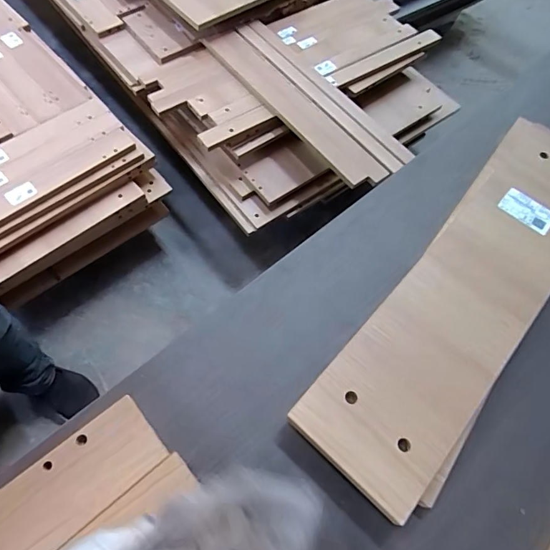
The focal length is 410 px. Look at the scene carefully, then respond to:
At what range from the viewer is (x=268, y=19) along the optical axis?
3.875 ft

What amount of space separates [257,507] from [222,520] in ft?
0.098

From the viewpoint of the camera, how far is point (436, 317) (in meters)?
0.426

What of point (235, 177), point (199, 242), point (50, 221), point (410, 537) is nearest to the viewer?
point (410, 537)

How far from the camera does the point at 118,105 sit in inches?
52.50

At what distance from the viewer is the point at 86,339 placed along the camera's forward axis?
1.038 m

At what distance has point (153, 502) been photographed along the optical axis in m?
0.338

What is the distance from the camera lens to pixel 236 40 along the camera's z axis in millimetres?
1129

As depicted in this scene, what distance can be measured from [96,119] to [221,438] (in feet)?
2.979

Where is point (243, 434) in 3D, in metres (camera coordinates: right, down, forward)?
(-0.031, 0.151, 0.387)

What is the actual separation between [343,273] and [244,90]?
2.582 feet

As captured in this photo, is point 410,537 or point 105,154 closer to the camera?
point 410,537

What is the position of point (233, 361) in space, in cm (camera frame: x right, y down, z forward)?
(-4.4, 8.9, 41.8)

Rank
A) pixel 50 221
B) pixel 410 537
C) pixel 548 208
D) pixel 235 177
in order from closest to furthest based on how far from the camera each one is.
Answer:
1. pixel 410 537
2. pixel 548 208
3. pixel 50 221
4. pixel 235 177

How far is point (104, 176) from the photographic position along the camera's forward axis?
0.956 m

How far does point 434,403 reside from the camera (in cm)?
38.7

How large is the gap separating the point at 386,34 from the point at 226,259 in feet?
2.795

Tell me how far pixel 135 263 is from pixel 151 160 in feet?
0.992

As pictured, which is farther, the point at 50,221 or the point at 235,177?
the point at 235,177

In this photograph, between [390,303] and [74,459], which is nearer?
[74,459]

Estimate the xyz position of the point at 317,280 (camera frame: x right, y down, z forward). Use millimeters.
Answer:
(48, 7, 473)

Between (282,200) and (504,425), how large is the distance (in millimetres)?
773

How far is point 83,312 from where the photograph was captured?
1.070m
